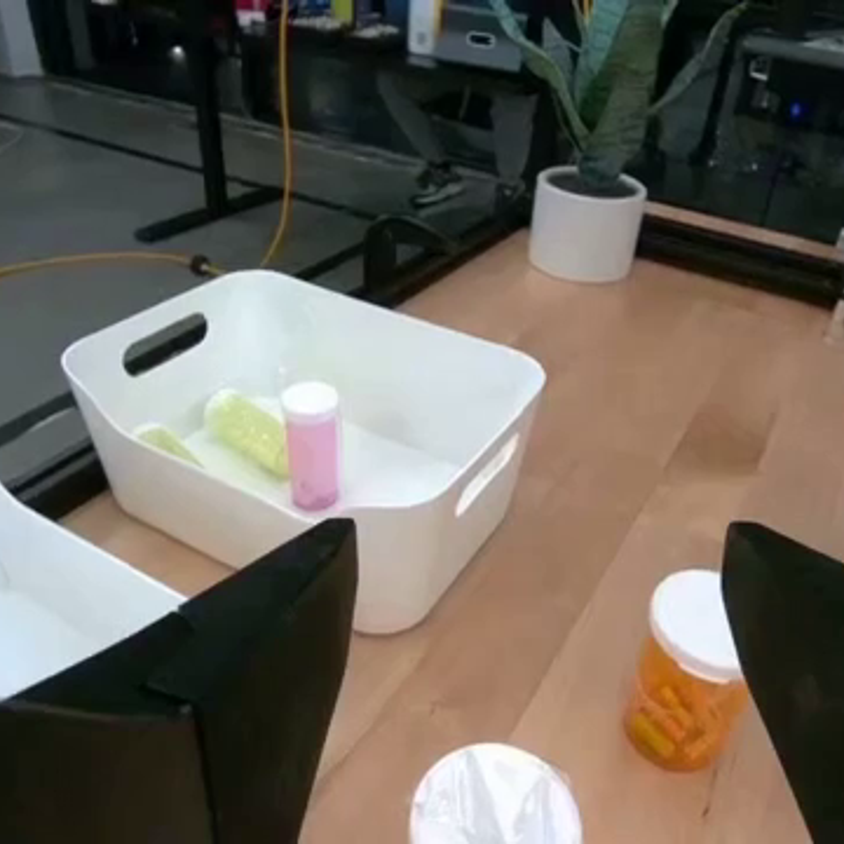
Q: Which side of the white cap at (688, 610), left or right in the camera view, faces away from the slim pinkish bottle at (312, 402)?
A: Right.
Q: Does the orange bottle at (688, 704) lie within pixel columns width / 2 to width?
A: Yes.
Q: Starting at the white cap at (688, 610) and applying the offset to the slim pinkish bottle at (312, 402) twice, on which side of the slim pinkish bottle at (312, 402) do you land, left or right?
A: Left.
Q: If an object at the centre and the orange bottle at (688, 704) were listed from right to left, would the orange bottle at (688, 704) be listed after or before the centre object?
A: Before.
